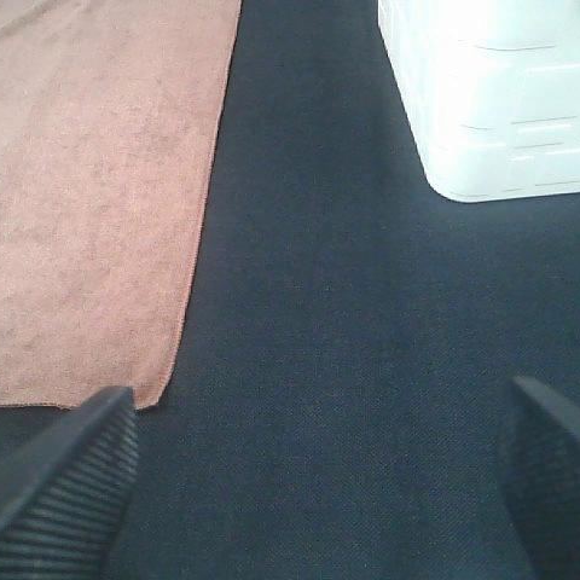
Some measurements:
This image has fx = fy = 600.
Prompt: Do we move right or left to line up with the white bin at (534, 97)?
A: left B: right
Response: B

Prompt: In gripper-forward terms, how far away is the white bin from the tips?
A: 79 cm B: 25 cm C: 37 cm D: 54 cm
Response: B

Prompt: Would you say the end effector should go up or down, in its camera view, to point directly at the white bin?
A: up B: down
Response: A

